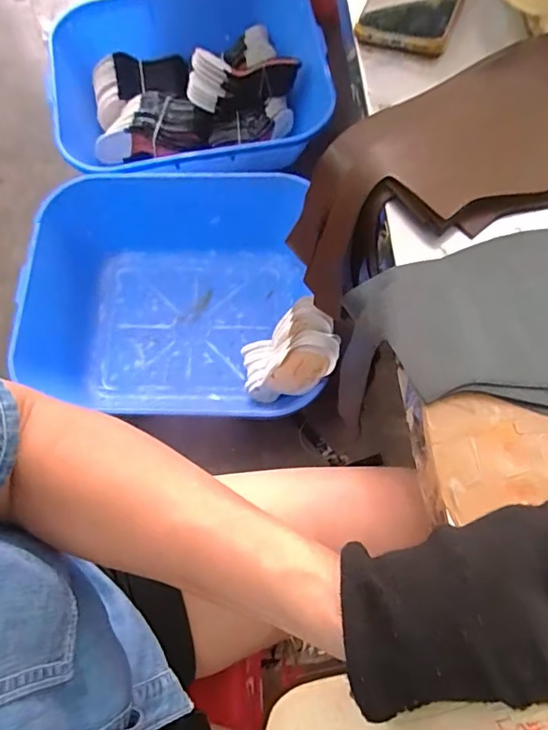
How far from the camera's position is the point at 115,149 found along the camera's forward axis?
129.3 cm

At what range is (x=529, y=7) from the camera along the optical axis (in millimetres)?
436

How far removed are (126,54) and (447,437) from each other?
56.49 inches

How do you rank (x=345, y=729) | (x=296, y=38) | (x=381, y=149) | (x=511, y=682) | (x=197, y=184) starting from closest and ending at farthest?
1. (x=511, y=682)
2. (x=345, y=729)
3. (x=381, y=149)
4. (x=197, y=184)
5. (x=296, y=38)

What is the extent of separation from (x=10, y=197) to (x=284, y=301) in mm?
780

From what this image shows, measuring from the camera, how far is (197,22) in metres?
1.340

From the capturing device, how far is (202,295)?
1.183 m

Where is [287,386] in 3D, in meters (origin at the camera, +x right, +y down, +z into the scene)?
(0.024, 0.044, 0.918)

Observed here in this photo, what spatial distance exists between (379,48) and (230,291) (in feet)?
2.503

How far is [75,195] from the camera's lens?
116.2 centimetres

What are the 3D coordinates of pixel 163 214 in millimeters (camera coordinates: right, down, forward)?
(-244, -320, 1193)

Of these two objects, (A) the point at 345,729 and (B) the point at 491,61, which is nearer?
(A) the point at 345,729

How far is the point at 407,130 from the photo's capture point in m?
0.403

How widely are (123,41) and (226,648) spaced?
146.6cm

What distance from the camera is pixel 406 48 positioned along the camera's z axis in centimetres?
44.9

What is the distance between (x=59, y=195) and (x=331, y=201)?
905 mm

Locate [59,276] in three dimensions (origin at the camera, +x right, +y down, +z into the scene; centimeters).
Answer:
(-47.0, -18.5, 117.2)

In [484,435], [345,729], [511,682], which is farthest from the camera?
[484,435]

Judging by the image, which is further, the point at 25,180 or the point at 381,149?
the point at 25,180

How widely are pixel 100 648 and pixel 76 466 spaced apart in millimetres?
111

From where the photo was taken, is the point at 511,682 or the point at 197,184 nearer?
the point at 511,682

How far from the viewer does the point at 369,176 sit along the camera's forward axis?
39.7cm

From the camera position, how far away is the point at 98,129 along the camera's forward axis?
130.9cm
